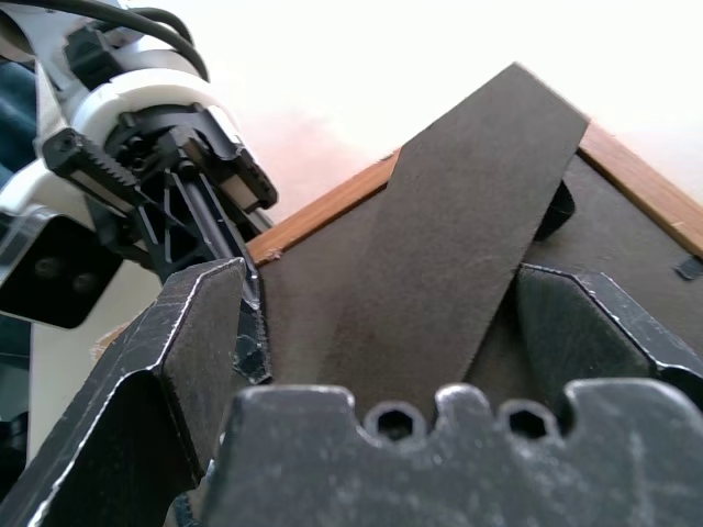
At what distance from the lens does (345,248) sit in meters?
0.124

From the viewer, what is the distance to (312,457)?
48 mm

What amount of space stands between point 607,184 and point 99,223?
15.8 cm

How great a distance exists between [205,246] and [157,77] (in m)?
0.070

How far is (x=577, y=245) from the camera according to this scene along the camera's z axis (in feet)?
0.383

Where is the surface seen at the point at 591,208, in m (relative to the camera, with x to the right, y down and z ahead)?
(0.068, -0.015, 0.119)

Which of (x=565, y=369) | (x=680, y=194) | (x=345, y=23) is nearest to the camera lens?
(x=565, y=369)

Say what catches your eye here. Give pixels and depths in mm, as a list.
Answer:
- fold-out stand (461, 231): 106 mm

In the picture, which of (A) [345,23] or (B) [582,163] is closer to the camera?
(B) [582,163]

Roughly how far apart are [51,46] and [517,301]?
196mm

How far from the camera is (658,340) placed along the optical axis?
2.52 inches

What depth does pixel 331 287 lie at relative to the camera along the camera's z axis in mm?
121

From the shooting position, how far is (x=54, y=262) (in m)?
0.152

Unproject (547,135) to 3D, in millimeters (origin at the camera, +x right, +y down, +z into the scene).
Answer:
(50, -32, 106)

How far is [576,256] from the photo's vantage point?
11.6 cm

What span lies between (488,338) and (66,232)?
145 millimetres

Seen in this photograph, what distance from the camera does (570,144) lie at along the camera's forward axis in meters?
0.104

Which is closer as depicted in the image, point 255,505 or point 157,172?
point 255,505
